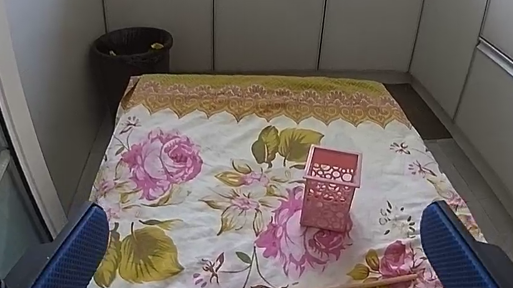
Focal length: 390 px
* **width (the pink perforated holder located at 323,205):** 7 cm
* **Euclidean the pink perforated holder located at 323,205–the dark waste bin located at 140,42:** 97 cm
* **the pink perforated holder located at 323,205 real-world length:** 12 cm
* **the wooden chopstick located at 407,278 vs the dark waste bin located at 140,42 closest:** the wooden chopstick
